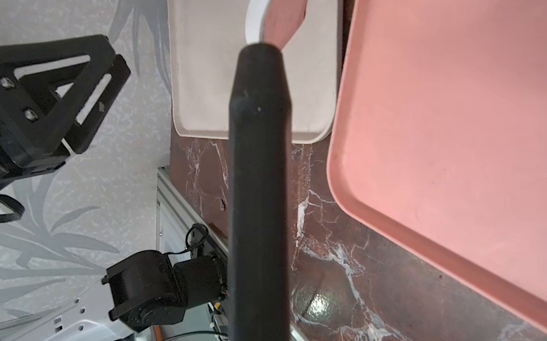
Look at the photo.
Input: Check the photo: how much farther is the point at (25, 13) than the point at (346, 32)?
Output: That's about 23.7 centimeters.
Input: What's the z-distance of the point at (392, 141) from the camera?
Output: It's 24.6 centimeters away.
Input: Tell me the distance from the viewpoint to the point at (185, 192).
Output: It's about 59.8 centimeters away.
Input: Is it the case that the point at (120, 80) lies farther from the camera than the point at (94, 247)? (Y/N)
Output: N.
Input: Would you say the point at (336, 7) lies more than 40 centimeters from where the camera is? (Y/N)
Output: N.
Input: Distance from the point at (94, 247) to the point at (392, 141)?
Output: 67.7 centimeters or so.
